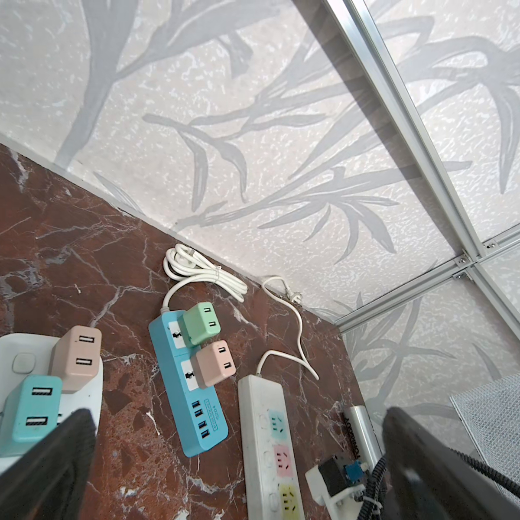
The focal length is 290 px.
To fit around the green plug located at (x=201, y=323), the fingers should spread 4 centimeters.
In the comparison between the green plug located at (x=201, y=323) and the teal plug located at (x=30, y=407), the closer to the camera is the teal plug.
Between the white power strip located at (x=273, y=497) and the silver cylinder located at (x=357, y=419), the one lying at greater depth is the silver cylinder.
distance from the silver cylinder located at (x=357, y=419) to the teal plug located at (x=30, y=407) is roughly 59 centimeters
